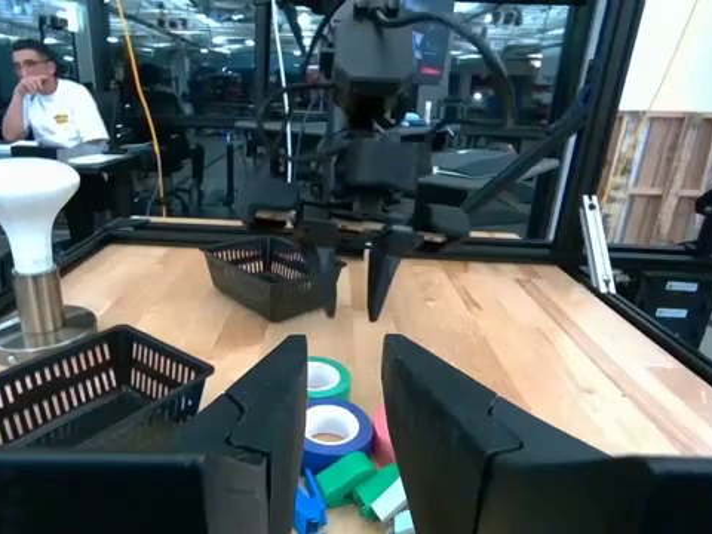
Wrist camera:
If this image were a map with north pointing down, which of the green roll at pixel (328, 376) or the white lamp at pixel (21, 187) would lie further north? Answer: the green roll
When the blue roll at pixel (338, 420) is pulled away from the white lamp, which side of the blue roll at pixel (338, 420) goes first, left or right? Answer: right
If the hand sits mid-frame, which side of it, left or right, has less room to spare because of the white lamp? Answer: left
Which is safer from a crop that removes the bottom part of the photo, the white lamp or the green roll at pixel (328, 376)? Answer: the white lamp
